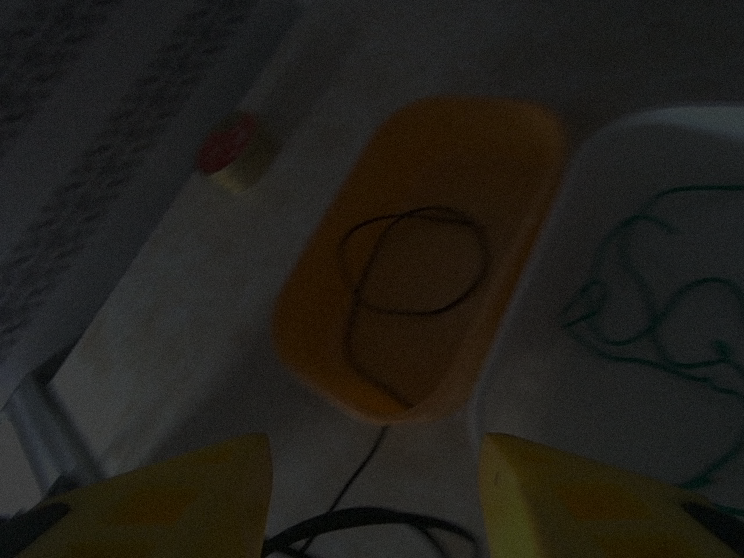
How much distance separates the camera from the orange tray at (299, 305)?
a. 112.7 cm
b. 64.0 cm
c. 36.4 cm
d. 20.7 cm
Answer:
c
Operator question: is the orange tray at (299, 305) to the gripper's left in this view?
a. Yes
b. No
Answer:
a
